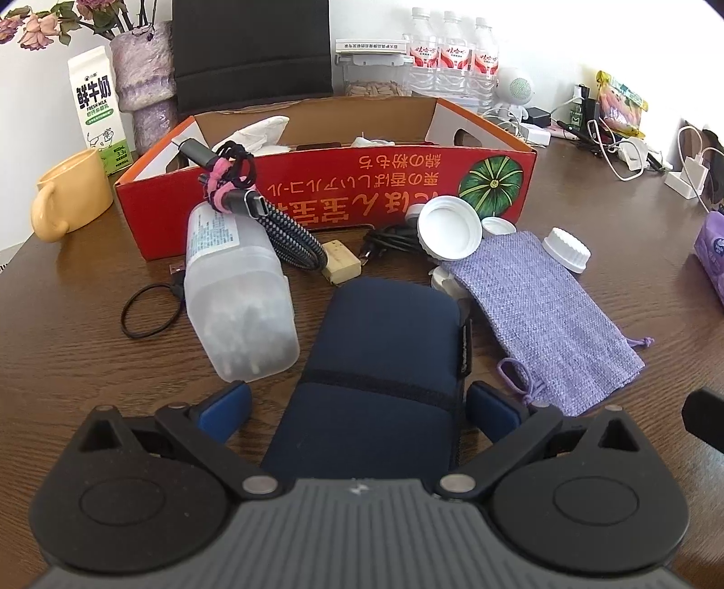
Q: Please identify which of the red box seen at (326, 190) and the surface at (234, 65) is nearest the camera. Answer in a sentence.
A: Of the surface at (234, 65) and the red box seen at (326, 190), the one nearer the lens is the red box seen at (326, 190).
Q: Work out how far the surface at (562, 187) is from the camera's viewpoint. Answer in a sentence.
A: The z-distance from the camera to the surface at (562, 187) is 14.2 inches.
Q: What distance separates the surface at (556, 296) from the camera? Answer in a sentence.
A: From where the picture was taken, the surface at (556, 296) is about 7.8 inches away.
Q: Estimate depth: the surface at (365, 308). Answer in a sentence.
A: The camera is separated from the surface at (365, 308) by 6.3 inches.
Q: Which one is closer up, the surface at (150, 263) or the surface at (254, 275)? Answer in a sentence.
A: Between the surface at (150, 263) and the surface at (254, 275), the one that comes first in depth is the surface at (254, 275).
Q: How far away does the surface at (413, 129) sit from the point where this was shot? Answer in a sentence.
A: From where the picture was taken, the surface at (413, 129) is about 16.3 inches away.
Q: If I drew a straight line from the red box seen at (326, 190) to the surface at (562, 187), how long would it be? Answer in a sentence.
A: The red box seen at (326, 190) and the surface at (562, 187) are 12.7 inches apart.
